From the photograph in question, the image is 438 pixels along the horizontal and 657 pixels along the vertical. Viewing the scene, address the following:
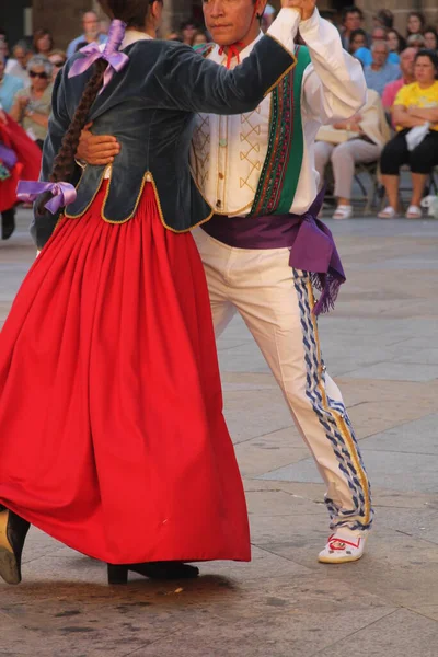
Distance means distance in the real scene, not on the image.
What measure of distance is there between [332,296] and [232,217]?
1.45 feet

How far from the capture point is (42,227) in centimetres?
427

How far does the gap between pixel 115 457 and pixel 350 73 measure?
47.3 inches

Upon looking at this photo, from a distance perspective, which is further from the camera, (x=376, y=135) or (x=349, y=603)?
(x=376, y=135)

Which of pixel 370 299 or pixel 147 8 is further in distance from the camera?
pixel 370 299

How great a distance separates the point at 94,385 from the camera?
393 centimetres

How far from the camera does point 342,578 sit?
4.14 meters

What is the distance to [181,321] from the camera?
4000 mm

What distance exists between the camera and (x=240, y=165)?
421 centimetres

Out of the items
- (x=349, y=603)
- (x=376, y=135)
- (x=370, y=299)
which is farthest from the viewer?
(x=376, y=135)

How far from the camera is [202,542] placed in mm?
3898

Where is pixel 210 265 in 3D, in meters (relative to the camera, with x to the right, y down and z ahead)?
(-0.02, -0.18, 4.32)

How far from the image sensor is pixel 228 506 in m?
4.04

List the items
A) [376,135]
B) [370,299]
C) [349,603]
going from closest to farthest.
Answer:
[349,603] → [370,299] → [376,135]

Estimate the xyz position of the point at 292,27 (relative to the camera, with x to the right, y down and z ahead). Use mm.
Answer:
(194, -788, 3947)

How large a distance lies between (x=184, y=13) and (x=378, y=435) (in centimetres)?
2041

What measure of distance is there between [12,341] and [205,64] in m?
0.92

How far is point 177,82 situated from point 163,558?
124 cm

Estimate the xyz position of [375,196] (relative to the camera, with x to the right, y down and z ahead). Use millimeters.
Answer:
(1720, -1455, 16609)

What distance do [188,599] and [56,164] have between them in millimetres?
1231

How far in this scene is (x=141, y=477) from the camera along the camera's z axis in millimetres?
3865

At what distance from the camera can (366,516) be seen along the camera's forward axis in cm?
434

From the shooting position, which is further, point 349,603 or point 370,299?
point 370,299
